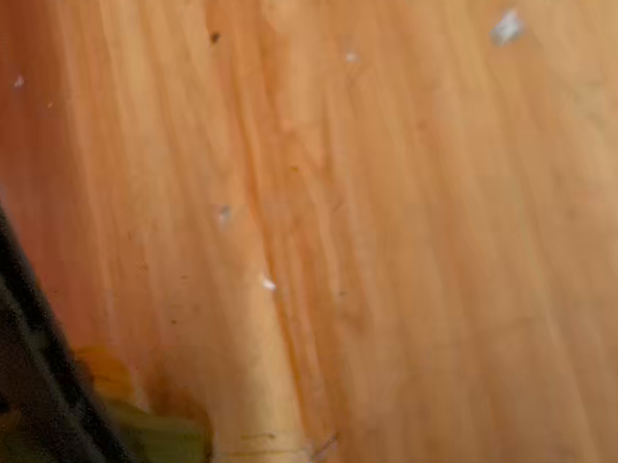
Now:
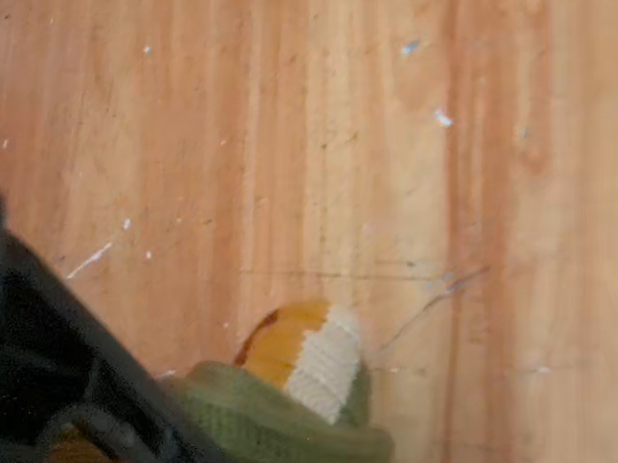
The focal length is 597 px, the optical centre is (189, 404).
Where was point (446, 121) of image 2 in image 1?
[271, 285]
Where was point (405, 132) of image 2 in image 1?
[238, 300]
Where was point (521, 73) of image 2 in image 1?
[323, 229]
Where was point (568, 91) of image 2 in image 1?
[368, 243]
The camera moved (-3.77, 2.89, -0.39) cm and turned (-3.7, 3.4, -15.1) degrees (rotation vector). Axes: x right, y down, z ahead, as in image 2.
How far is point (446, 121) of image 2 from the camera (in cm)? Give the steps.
Same point in image 1: (271, 285)
Lens distortion: small, but non-square pixels can throw off triangulation
Depth ≈ 12.4 cm
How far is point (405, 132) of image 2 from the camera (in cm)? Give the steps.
Same point in image 1: (238, 300)
Lens distortion: small, but non-square pixels can throw off triangulation
Depth ≈ 12.9 cm
